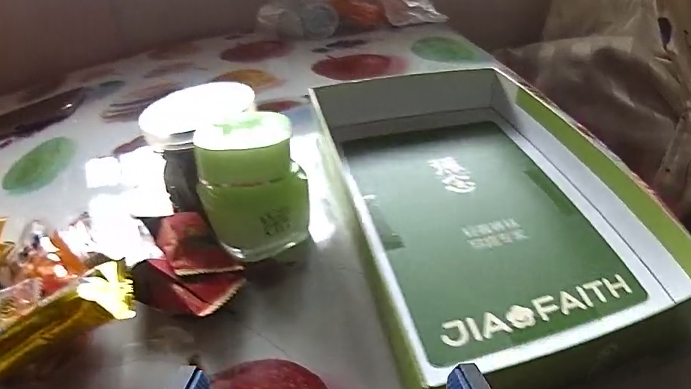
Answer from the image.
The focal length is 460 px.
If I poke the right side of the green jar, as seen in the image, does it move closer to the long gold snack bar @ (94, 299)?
yes
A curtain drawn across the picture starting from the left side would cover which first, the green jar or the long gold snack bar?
the long gold snack bar
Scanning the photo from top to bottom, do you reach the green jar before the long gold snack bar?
yes
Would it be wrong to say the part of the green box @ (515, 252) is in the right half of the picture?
no
